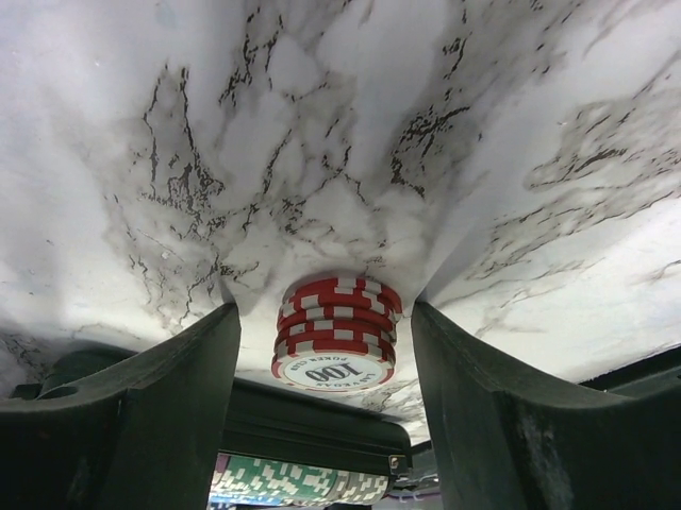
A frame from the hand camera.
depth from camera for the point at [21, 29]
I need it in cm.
~6.9 centimeters

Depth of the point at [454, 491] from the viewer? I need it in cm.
~9.6 centimeters

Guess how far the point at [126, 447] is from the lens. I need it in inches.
~2.7 inches

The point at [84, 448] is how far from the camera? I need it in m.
~0.059 meters

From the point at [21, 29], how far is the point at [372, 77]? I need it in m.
~0.060 meters

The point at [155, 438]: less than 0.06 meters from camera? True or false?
false

